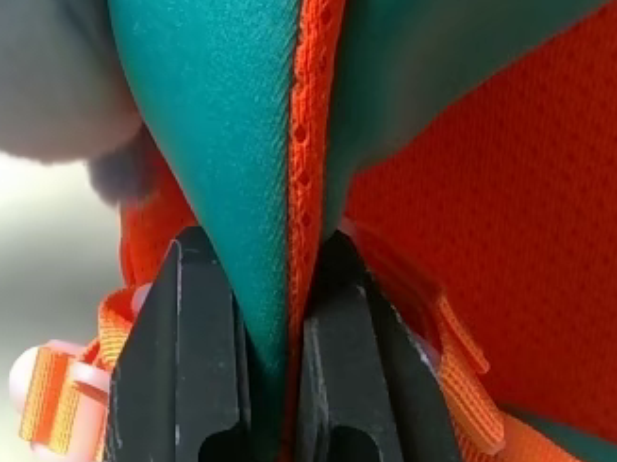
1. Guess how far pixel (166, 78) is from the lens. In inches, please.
About 3.8 in.
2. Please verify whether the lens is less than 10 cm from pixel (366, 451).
Yes.
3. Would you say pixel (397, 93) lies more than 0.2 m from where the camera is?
No.
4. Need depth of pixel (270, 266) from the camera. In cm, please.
About 9.6 cm.
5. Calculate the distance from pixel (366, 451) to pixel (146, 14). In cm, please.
About 6.1 cm.
